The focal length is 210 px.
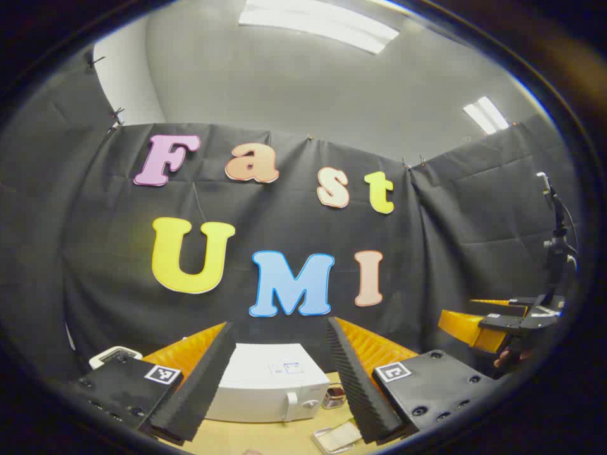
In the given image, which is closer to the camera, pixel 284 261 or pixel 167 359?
pixel 167 359

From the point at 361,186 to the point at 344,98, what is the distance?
4.916 feet

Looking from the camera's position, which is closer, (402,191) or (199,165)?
(199,165)

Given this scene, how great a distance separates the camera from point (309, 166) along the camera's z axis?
102.3 cm

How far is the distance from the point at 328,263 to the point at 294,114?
2.04m

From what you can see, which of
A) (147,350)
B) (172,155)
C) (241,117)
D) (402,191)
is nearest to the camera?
(147,350)

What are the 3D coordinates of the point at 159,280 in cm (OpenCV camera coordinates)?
(-54.5, 23.0, 60.2)

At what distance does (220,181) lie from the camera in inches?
32.67

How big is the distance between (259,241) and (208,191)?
340 millimetres

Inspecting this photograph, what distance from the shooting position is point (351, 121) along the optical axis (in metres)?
2.07

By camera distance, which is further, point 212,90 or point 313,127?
point 313,127

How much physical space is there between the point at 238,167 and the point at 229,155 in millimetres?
102

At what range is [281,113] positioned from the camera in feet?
6.60

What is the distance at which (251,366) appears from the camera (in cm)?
42.6

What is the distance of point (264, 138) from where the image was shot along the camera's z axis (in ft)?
3.29

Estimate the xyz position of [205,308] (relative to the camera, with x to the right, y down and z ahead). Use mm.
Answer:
(-367, 352, 647)

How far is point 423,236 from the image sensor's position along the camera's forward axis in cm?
106.9

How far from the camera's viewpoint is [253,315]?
709 mm

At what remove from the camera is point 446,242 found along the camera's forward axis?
924 millimetres

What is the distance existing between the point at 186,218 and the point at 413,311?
1.24 metres

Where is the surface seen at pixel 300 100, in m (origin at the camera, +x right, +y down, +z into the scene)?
(0.012, -1.613, 1.840)

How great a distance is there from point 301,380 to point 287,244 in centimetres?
59.8

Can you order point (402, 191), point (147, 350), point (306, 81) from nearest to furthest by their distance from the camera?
point (147, 350), point (402, 191), point (306, 81)
